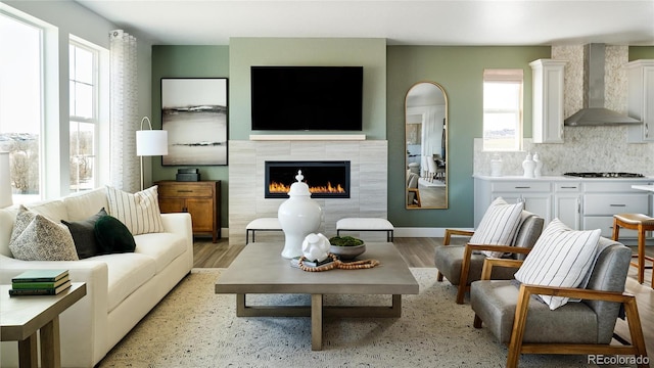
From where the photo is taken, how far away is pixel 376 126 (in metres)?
6.16

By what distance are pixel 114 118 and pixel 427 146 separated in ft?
12.9

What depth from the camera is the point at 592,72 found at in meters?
6.42

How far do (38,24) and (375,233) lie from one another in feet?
13.7

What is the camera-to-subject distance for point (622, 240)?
6.29 metres

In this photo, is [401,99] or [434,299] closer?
[434,299]

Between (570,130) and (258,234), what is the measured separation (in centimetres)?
444

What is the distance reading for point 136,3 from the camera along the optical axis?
15.5ft

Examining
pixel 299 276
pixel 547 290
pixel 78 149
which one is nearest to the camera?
pixel 547 290

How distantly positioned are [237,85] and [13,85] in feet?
8.52

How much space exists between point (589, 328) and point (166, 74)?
5.80 meters

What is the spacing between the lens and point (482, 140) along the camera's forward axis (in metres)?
6.66

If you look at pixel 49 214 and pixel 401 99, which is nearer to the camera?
pixel 49 214

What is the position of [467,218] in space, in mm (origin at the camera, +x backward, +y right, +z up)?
(-6746, 1945, -474)

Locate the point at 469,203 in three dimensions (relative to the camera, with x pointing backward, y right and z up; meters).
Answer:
(-6.73, 1.97, -0.27)

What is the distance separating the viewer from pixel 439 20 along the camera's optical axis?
5301 mm

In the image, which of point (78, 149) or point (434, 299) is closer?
point (434, 299)

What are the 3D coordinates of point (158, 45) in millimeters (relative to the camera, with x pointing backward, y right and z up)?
(-6547, -2258, 1860)

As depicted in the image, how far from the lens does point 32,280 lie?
218 cm

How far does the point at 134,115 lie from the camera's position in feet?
18.8

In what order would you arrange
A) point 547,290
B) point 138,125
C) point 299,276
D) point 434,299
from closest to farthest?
point 547,290 < point 299,276 < point 434,299 < point 138,125

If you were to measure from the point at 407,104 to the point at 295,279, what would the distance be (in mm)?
4230

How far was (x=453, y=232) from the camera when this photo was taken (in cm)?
420
